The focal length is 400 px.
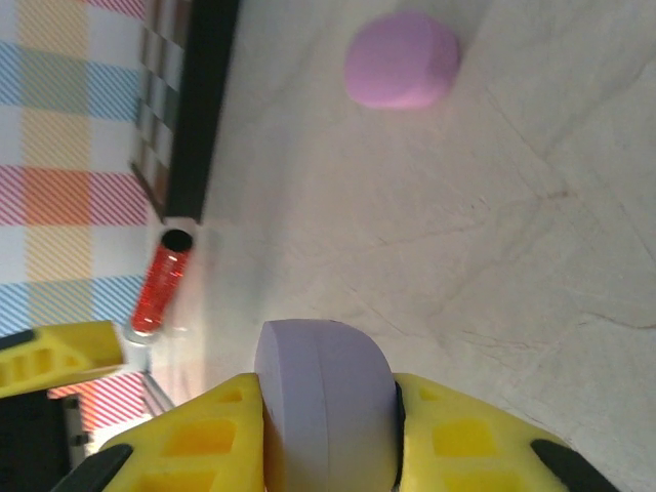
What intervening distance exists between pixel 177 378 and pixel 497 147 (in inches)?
20.23

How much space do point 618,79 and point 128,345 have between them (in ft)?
2.48

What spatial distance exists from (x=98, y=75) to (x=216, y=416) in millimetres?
739

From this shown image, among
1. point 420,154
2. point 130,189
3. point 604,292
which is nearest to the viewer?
point 604,292

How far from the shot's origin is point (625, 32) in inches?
5.31

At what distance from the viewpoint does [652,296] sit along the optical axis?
0.431 feet

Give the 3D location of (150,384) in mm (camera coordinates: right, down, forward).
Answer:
(-293, 233, 679)

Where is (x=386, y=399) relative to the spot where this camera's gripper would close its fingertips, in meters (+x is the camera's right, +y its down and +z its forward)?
(0.011, -0.006, -0.016)

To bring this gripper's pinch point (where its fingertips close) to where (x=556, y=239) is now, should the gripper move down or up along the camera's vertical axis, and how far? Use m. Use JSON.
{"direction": "up", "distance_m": 0.038}

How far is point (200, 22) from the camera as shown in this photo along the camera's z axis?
35.5cm

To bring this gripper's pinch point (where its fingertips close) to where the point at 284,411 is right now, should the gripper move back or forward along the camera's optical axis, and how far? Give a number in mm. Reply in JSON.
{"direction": "back", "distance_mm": 22}

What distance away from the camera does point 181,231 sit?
478mm

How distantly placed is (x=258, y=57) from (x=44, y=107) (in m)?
0.46

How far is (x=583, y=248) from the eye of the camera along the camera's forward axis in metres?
0.15

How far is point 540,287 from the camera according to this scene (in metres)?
0.16

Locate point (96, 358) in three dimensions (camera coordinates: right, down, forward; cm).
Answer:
(-9.5, 4.7, 16.8)

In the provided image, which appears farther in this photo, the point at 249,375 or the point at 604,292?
the point at 604,292

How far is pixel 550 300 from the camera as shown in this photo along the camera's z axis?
0.16m

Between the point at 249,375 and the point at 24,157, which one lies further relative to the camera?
the point at 24,157

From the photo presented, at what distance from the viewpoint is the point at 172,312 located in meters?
0.55

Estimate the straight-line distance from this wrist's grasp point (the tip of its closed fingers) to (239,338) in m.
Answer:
0.31

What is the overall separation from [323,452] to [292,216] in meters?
0.24

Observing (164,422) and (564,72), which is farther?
(564,72)

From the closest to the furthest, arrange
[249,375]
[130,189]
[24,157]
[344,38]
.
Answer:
1. [249,375]
2. [344,38]
3. [24,157]
4. [130,189]

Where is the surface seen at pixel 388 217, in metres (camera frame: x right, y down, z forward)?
(0.037, -0.017, 0.225)

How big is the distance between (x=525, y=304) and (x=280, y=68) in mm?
247

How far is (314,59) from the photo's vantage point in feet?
0.91
